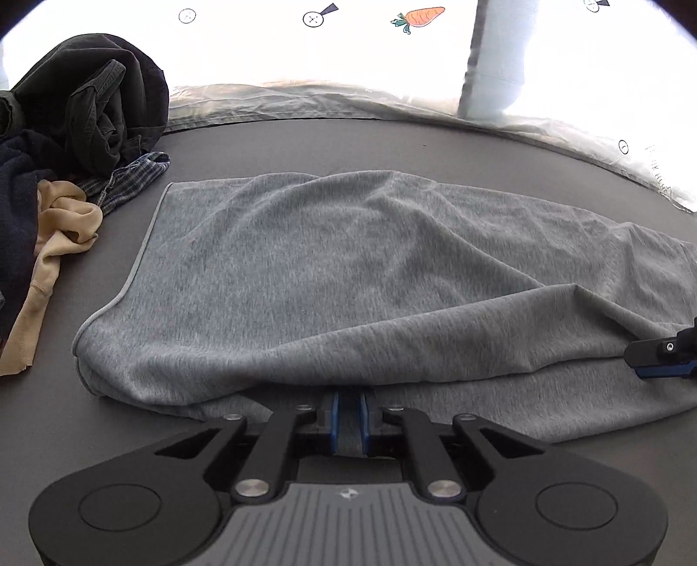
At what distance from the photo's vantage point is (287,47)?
32.7cm

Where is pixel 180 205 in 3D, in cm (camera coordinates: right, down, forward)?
(-15.0, -10.1, 24.8)

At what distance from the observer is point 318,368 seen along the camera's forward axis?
0.15 meters

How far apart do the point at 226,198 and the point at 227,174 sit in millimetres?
65

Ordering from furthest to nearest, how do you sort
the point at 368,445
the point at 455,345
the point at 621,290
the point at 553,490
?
the point at 621,290 → the point at 455,345 → the point at 368,445 → the point at 553,490

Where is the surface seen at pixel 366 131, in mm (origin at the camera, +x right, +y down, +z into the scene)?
(22, -239, 365)

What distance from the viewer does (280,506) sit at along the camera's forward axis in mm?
55

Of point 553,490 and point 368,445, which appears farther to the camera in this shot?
point 368,445

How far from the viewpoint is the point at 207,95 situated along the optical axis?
37.4 centimetres

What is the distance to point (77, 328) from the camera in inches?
7.33

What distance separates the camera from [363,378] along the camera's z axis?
15.4 centimetres

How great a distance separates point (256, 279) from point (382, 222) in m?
0.10

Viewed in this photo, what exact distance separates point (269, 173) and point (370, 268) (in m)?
0.14

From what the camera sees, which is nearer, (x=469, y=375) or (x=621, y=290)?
(x=469, y=375)

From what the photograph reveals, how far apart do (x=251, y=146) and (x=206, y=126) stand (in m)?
0.13

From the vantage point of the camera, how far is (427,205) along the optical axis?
0.817 ft

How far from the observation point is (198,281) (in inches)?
8.34

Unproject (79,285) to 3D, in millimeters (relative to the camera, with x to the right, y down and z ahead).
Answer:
(-234, -29, 210)

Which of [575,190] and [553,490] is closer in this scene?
[553,490]

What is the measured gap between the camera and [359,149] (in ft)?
1.08

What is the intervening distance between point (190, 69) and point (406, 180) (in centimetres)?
39.9

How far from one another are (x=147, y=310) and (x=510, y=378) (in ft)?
0.79

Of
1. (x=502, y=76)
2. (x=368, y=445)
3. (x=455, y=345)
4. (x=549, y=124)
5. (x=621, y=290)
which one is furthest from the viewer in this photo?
(x=549, y=124)
